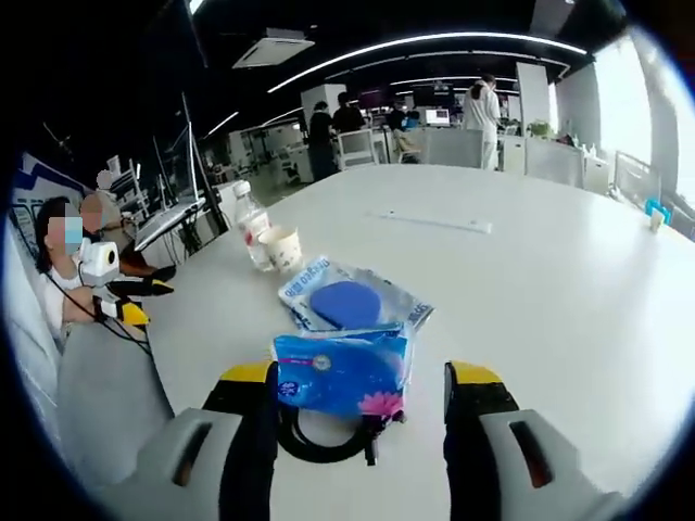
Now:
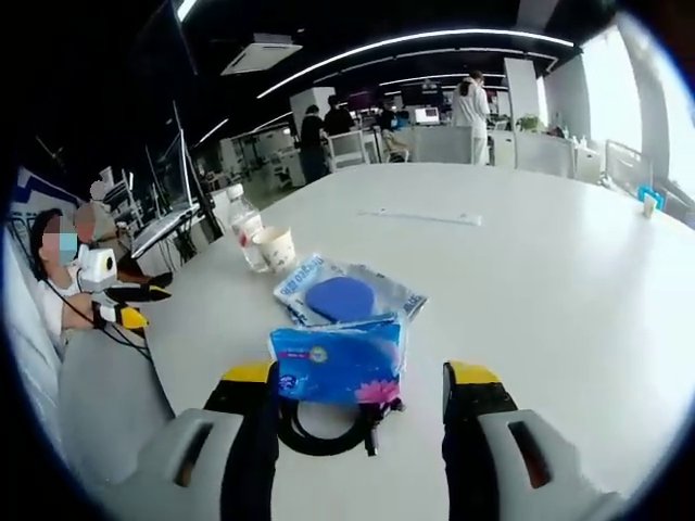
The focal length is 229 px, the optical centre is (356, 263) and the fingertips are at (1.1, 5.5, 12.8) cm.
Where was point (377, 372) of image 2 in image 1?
[381, 384]
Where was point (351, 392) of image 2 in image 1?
[354, 403]
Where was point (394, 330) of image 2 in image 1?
[400, 343]
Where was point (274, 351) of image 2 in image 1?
[276, 355]
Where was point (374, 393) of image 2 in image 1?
[377, 405]
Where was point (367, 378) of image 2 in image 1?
[371, 389]
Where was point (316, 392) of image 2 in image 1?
[318, 401]
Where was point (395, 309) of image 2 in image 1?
[402, 319]
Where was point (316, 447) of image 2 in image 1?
[317, 454]
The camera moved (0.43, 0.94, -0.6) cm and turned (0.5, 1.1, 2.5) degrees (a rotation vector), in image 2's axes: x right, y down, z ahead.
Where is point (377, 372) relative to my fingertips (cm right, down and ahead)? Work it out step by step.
In image 1: (381, 384)
Lens distortion: too large to triangulate
Depth ≈ 17.4 cm
Right of the camera ≈ 1.7 cm
Down from the camera ≈ 9.0 cm
Offset = (right, down, depth) − fingertips = (1.7, 9.0, 17.4) − (1.1, 5.5, 12.8) = (0.6, 3.5, 4.6) cm
Between the fingers? no
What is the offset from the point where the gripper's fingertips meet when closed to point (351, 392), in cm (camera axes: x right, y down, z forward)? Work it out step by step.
In image 1: (354, 403)
Lens distortion: too large to triangulate
Depth ≈ 16.5 cm
Right of the camera ≈ -0.5 cm
Down from the camera ≈ 10.5 cm
Offset = (right, down, depth) − fingertips = (-0.5, 10.5, 16.5) − (1.1, 5.5, 12.8) = (-1.6, 5.0, 3.7) cm
Between the fingers? no
